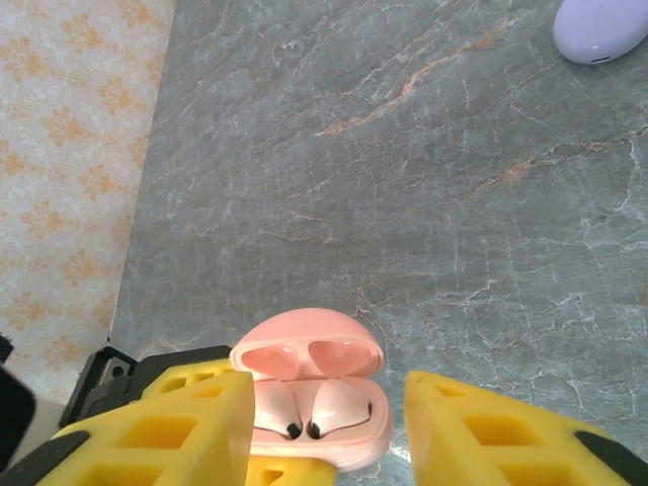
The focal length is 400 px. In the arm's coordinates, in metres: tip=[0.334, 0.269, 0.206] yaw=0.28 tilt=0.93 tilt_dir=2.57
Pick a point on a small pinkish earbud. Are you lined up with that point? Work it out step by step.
Small pinkish earbud: pixel (275, 410)
Where the gripper would land, going straight down: (538, 346)
Error right in the image ≈ -0.026 m
Error up in the image ≈ -0.009 m
Image right, in the arm's axes = (cos(yaw), sin(yaw)) = (cos(0.28), sin(0.28)) = (0.961, 0.276)
Image up, in the arm's axes = (-sin(yaw), cos(yaw)) = (-0.276, 0.961)
Move = error right · image right + error up · image up = -0.026 · (0.961, 0.276) + (-0.009) · (-0.276, 0.961) = (-0.023, -0.016) m
Goal = tip + move = (0.334, 0.269) + (-0.023, -0.016) = (0.311, 0.253) m
Distance to move = √((-0.023)² + (-0.016)²) = 0.028 m
Lined up (within 0.02 m)? 0.028 ≥ 0.02, so no
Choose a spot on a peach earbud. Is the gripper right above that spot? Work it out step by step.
Peach earbud: pixel (340, 407)
Where the gripper would land, going straight down: (538, 346)
Error right in the image ≈ -0.009 m
Error up in the image ≈ -0.008 m
Image right, in the arm's axes = (cos(yaw), sin(yaw)) = (cos(0.28), sin(0.28)) = (0.961, 0.276)
Image up, in the arm's axes = (-sin(yaw), cos(yaw)) = (-0.276, 0.961)
Move = error right · image right + error up · image up = -0.009 · (0.961, 0.276) + (-0.008) · (-0.276, 0.961) = (-0.006, -0.010) m
Goal = tip + move = (0.334, 0.269) + (-0.006, -0.010) = (0.328, 0.259) m
Distance to move = √((-0.006)² + (-0.010)²) = 0.012 m
Lined up (within 0.02 m)? 0.012 < 0.02, so yes
